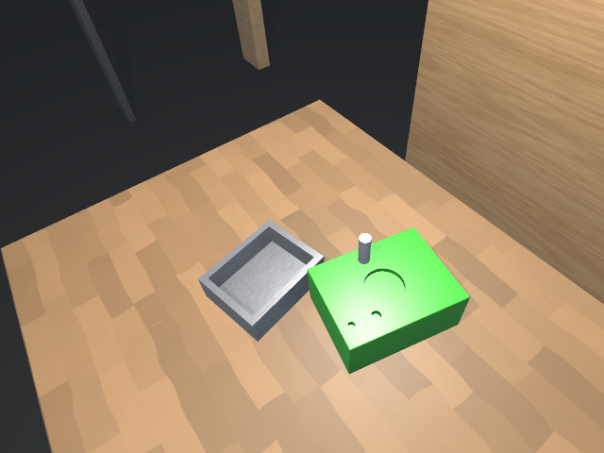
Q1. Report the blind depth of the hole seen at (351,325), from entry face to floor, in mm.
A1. 5 millimetres

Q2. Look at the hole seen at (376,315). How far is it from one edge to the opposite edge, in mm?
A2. 9 millimetres

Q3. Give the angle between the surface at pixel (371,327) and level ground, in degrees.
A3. 0 deg

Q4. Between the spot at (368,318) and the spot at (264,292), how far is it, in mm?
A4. 129 millimetres

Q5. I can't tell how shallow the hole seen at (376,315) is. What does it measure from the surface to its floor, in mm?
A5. 6 millimetres

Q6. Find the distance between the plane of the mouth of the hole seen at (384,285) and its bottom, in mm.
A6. 5 millimetres

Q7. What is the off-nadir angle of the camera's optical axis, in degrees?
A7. 41 deg

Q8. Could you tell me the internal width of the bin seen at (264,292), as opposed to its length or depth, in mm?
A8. 69 millimetres

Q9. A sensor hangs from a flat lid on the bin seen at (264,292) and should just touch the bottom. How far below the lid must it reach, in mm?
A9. 27 millimetres

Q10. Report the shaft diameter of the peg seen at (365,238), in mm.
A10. 12 millimetres

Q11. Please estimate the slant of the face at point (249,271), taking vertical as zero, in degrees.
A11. 90 deg

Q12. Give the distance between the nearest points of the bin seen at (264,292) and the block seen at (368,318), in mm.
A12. 6 millimetres

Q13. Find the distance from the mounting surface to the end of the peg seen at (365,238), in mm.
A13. 34 millimetres

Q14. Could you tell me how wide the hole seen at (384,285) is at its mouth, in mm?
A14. 39 millimetres

